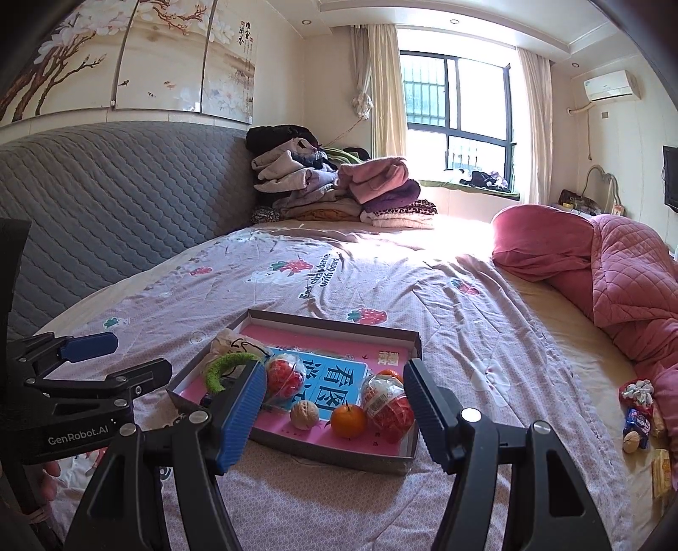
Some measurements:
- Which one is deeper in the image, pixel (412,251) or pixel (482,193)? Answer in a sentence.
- Pixel (482,193) is the more distant one.
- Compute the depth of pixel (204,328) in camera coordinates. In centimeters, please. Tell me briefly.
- Depth: 42 cm.
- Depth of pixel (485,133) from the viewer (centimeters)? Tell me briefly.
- Estimated at 247 cm.
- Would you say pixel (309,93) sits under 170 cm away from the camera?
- No
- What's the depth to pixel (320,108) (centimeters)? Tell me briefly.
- Roughly 226 cm.
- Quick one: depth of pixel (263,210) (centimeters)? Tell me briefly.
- Close to 133 cm.
